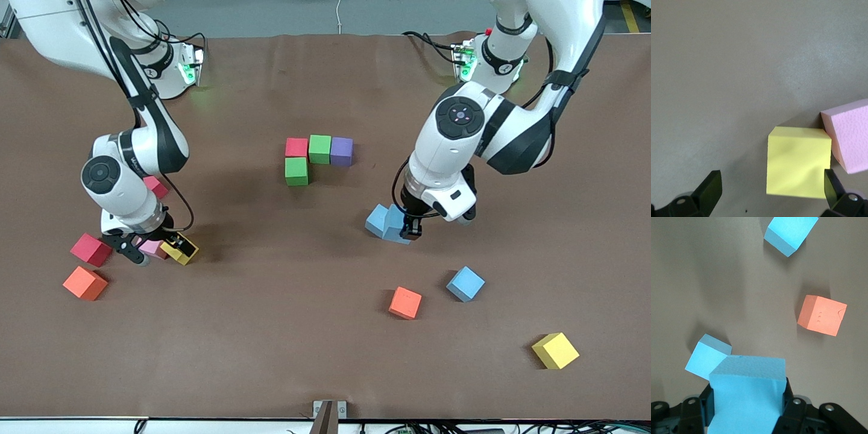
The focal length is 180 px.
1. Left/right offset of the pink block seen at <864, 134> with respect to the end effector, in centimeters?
Something like 8.7 centimeters right.
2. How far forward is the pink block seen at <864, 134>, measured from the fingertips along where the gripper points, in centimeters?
Around 0.6 centimeters forward.
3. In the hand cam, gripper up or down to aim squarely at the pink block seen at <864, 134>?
Go up.
